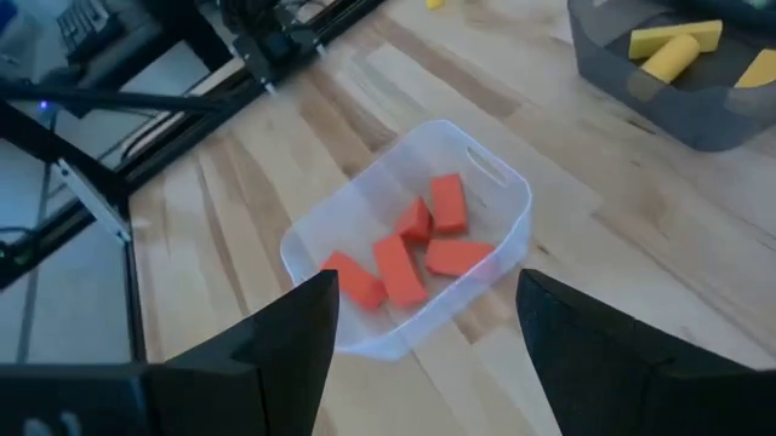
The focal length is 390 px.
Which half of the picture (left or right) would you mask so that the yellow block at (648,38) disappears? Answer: right
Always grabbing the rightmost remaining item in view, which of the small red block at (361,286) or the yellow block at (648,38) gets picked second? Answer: the small red block
